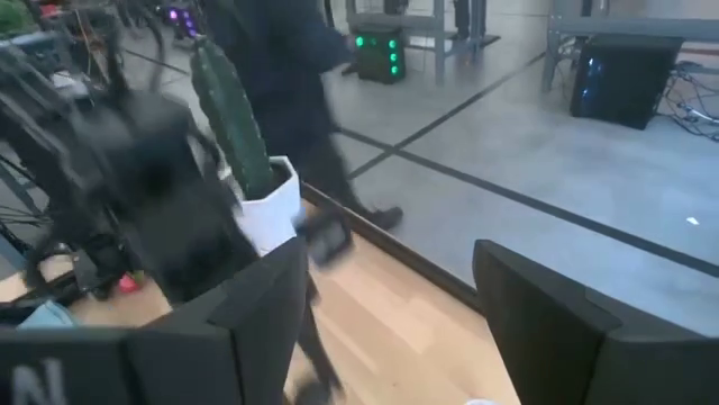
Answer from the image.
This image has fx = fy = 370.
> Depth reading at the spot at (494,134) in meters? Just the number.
2.51
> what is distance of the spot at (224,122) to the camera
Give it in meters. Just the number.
0.53
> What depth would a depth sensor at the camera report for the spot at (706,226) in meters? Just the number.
1.60
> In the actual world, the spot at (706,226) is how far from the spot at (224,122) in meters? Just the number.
2.05
